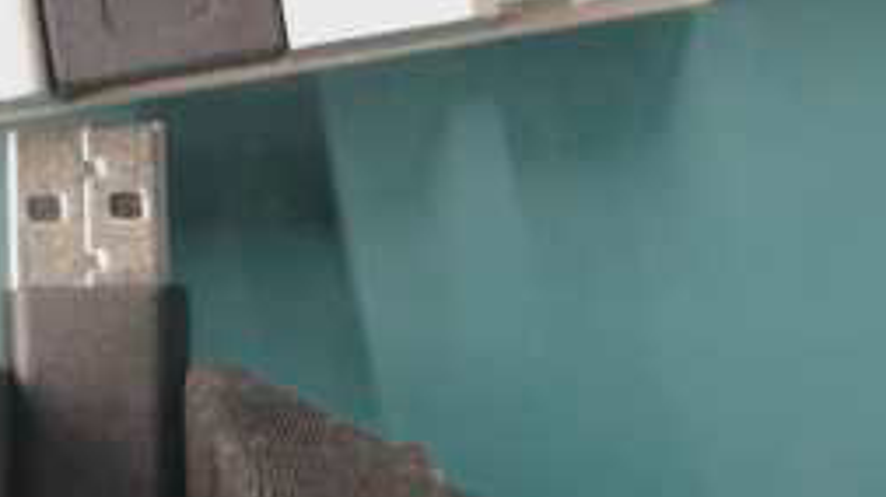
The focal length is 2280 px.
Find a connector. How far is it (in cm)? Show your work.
Position in the image: (96, 313)
Edge pixels: (8, 327), (187, 327)
Size in pixels = 187 - 8 = 179 px
Actual size ≈ 1.3 cm
Distance from the camera = focal length · actual size / size in pixels = 2280 · 1.3 / 179 = 16.6 cm
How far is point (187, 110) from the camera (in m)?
0.170
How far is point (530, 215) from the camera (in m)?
0.169
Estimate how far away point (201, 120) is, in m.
0.170
